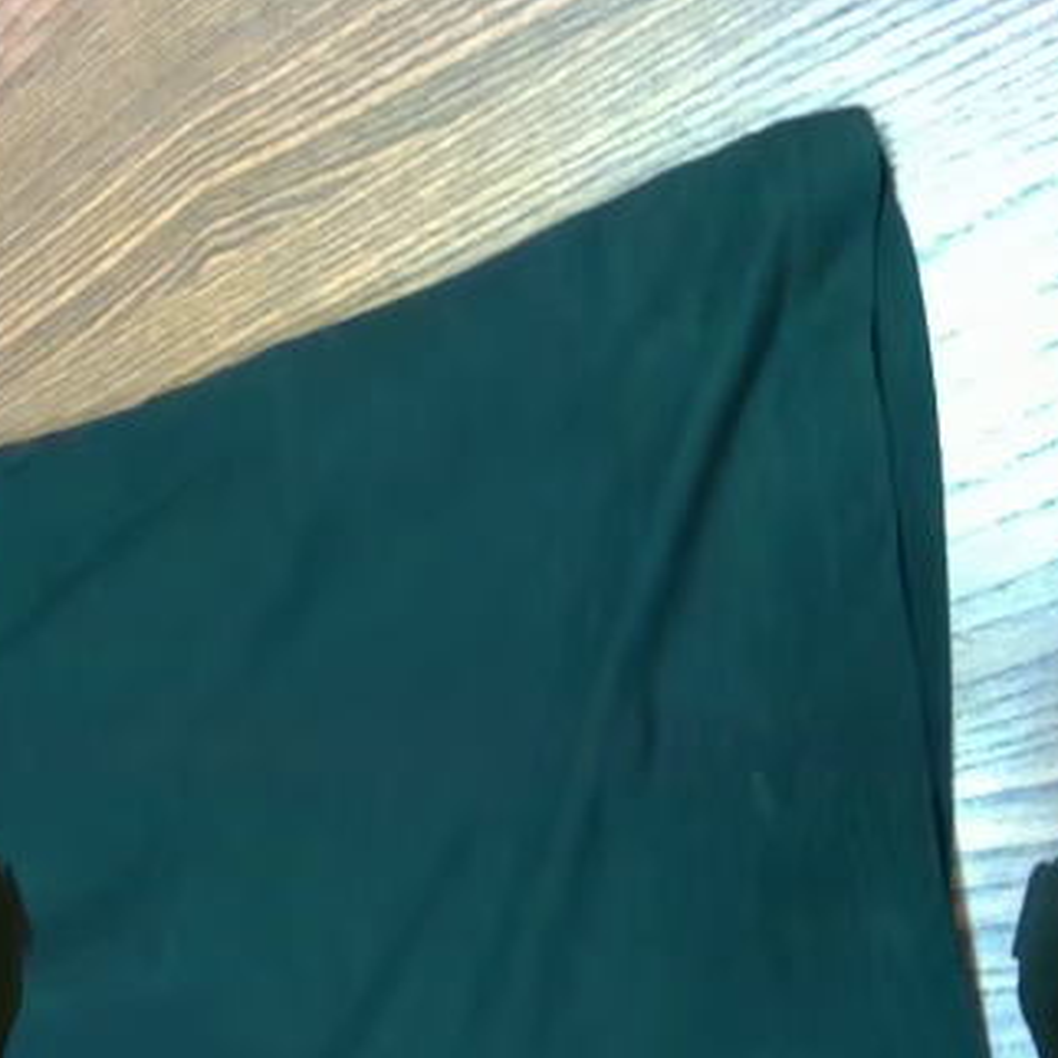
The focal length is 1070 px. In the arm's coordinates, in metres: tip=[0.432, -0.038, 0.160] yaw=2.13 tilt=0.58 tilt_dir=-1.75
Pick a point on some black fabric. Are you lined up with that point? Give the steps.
Black fabric: pixel (402, 658)
Where the gripper would land: (837, 640)
Error right in the picture ≈ -0.119 m
Error up in the picture ≈ -0.015 m
Picture right, in the arm's axes = (cos(yaw), sin(yaw)) = (cos(2.13), sin(2.13)) = (-0.531, 0.848)
Picture up, in the arm's axes = (-sin(yaw), cos(yaw)) = (-0.848, -0.531)
Move = error right × picture right + error up × picture up = -0.119 × (-0.531, 0.848) + (-0.015) × (-0.848, -0.531) = (0.076, -0.093) m
New position = tip + move = (0.432, -0.038) + (0.076, -0.093) = (0.508, -0.131) m
Distance to move = √(0.076² + (-0.093)²) = 0.120 m
Lined up (within 0.02 m)? 0.120 ≥ 0.02, so no
